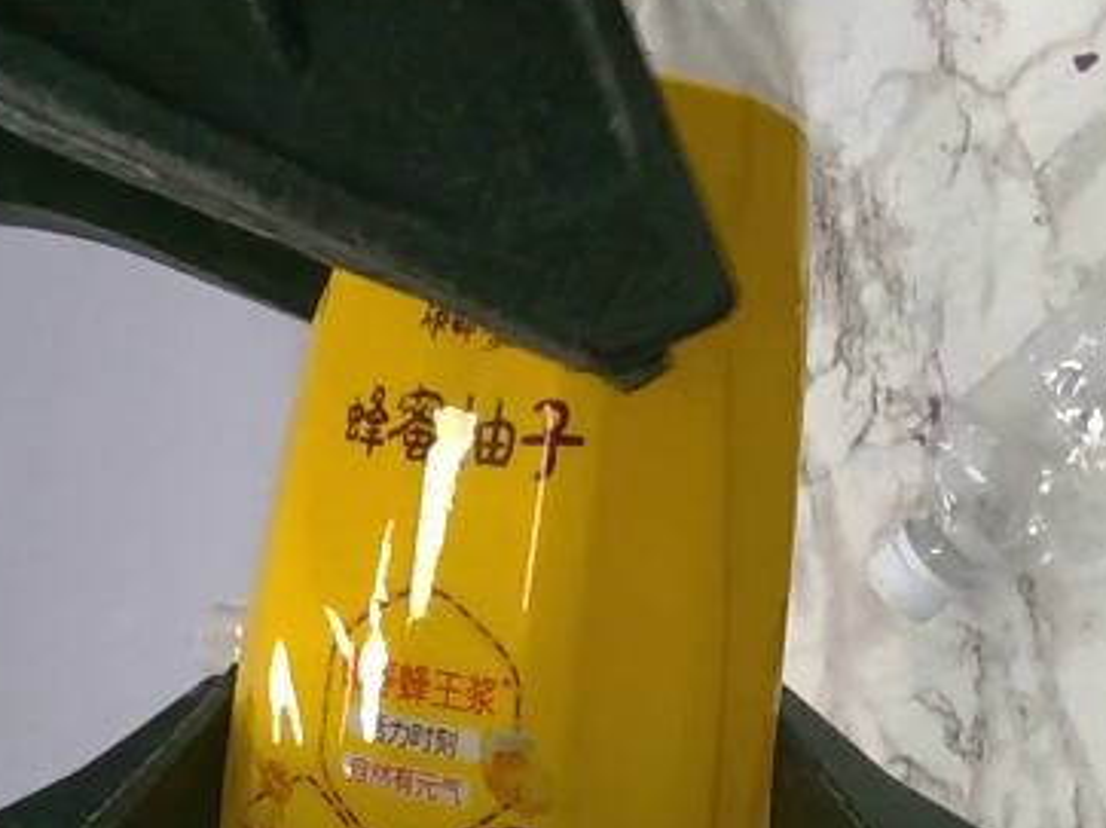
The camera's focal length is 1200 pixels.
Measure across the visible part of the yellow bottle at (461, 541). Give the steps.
Actual size ≈ 5.1 cm
Edges: (272, 525), (787, 571)
Size in the image = √((787 − 272)² + (571 − 525)²) = 517 px
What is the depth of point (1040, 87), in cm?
45.6
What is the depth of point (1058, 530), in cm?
42.3
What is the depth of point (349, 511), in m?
0.110
